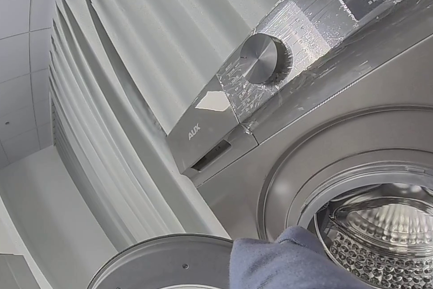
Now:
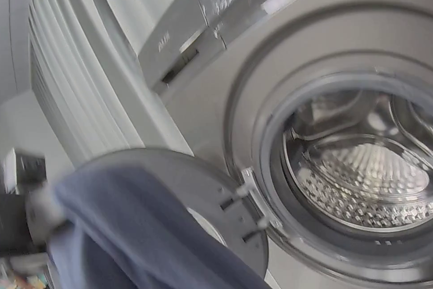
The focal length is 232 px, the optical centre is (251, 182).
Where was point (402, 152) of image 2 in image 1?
[426, 209]
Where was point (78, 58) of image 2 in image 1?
[101, 122]
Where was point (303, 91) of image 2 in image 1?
[336, 185]
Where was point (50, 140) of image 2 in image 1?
[74, 197]
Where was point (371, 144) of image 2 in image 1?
[395, 203]
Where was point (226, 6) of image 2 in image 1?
[257, 105]
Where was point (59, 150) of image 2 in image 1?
[83, 208]
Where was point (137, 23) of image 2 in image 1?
[156, 89]
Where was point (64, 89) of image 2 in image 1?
[87, 149]
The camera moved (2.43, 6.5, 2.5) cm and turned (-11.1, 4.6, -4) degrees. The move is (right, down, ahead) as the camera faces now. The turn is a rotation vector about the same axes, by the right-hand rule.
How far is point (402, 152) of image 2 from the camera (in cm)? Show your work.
Same point in image 1: (426, 209)
Lens distortion: too large to triangulate
Estimated depth ≈ 50.1 cm
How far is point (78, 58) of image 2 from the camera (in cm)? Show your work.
Same point in image 1: (101, 122)
Lens distortion: too large to triangulate
Estimated depth ≈ 120.5 cm
